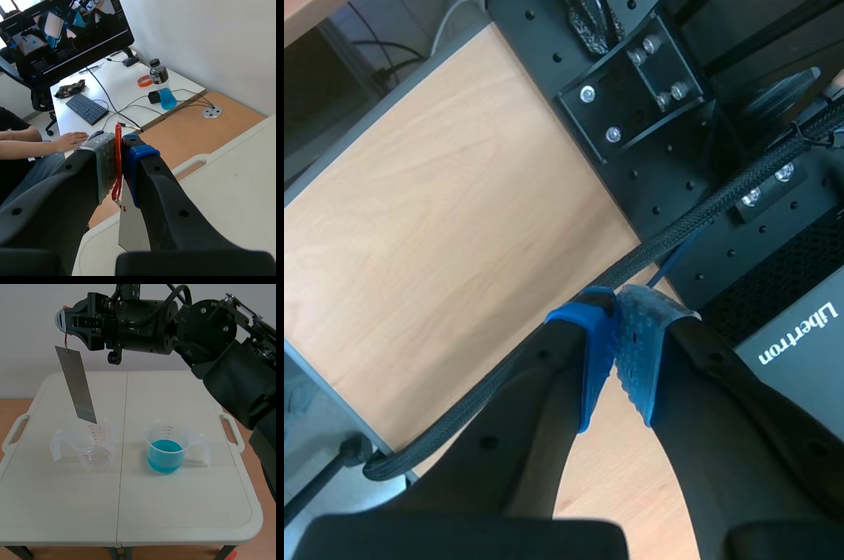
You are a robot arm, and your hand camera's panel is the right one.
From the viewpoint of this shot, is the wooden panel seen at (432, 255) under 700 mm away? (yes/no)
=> yes
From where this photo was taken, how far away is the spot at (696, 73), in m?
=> approximately 0.255 m
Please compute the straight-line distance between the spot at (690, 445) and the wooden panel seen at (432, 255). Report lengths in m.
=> approximately 0.259 m
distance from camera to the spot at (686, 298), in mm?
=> approximately 345 mm
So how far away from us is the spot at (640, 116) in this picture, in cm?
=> approximately 30.6 cm
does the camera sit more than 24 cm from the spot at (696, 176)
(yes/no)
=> yes
